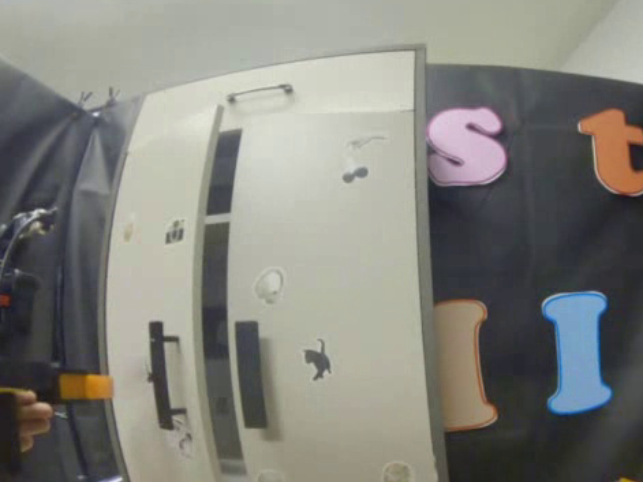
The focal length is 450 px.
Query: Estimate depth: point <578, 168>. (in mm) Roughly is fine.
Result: about 858 mm
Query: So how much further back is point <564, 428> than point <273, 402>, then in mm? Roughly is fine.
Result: about 216 mm
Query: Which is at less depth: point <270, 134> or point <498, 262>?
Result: point <270, 134>
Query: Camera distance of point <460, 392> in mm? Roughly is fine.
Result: about 807 mm
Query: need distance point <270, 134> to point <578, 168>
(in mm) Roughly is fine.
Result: about 679 mm
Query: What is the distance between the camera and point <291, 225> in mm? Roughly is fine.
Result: about 595 mm
